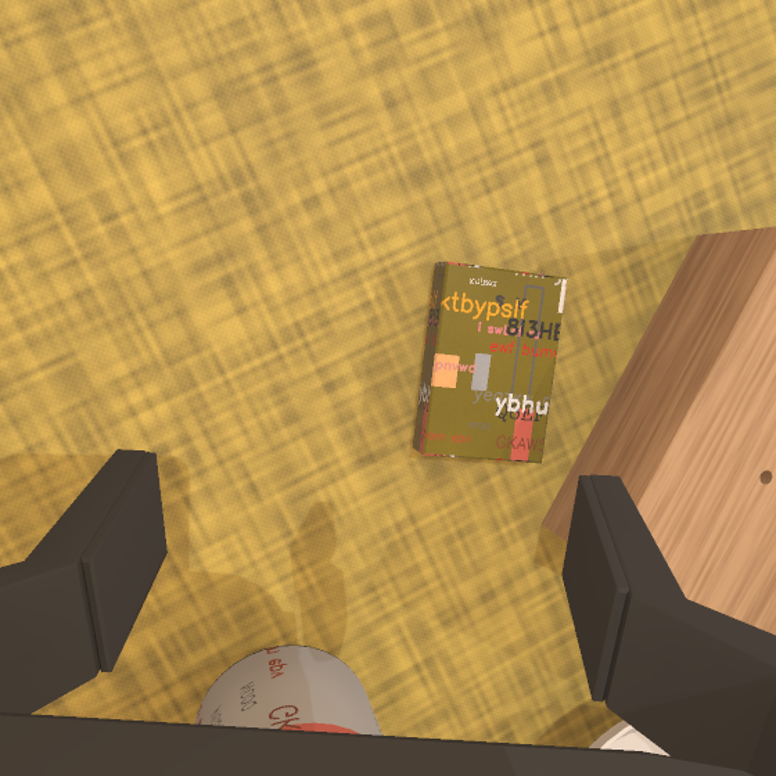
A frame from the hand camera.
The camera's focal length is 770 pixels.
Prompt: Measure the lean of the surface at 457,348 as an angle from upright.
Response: about 90°

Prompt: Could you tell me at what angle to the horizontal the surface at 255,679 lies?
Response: about 90°

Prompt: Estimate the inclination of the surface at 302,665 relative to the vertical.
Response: about 0°

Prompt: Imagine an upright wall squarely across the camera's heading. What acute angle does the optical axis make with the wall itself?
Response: about 15°

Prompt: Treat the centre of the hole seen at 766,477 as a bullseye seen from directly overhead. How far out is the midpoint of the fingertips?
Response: about 17 cm

